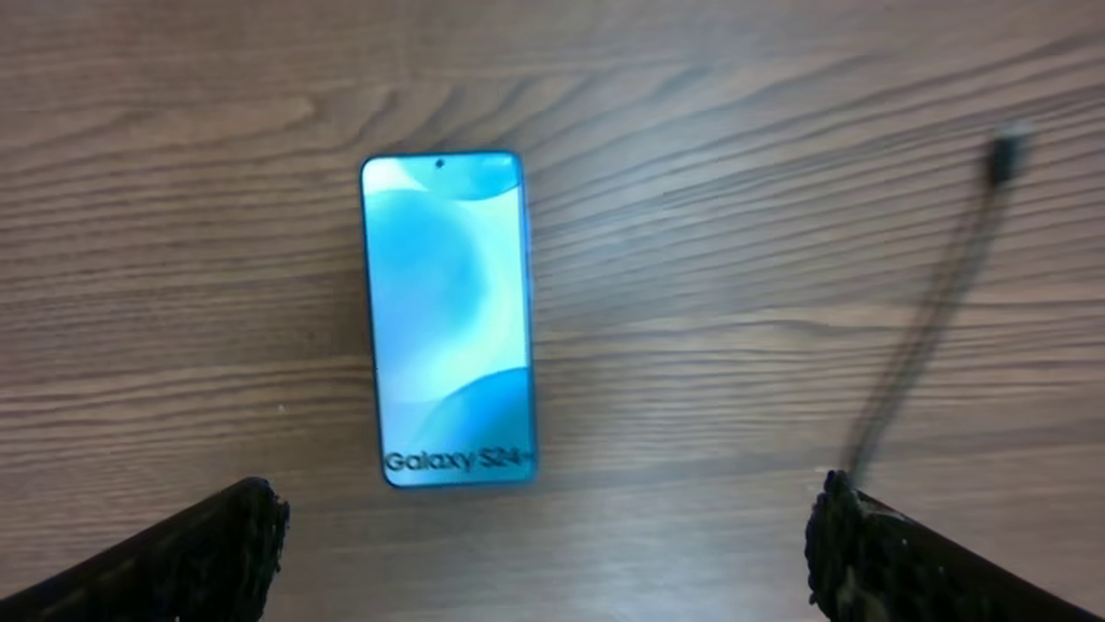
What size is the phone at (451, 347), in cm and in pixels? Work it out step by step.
True span ≈ 15.5 cm
Edge pixels: (442, 154), (458, 484)
Apparent span = √((458 − 442)² + (484 − 154)²) = 330 px
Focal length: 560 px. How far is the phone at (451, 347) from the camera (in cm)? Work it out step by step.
Depth = focal length × true span / apparent span = 560 × 15.5 / 330 = 26.3 cm
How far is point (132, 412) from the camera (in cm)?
27.2
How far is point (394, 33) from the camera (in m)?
0.257
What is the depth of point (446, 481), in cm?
27.0
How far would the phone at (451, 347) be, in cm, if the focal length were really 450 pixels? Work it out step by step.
Depth = focal length × true span / apparent span = 450 × 15.5 / 330 = 21.1 cm
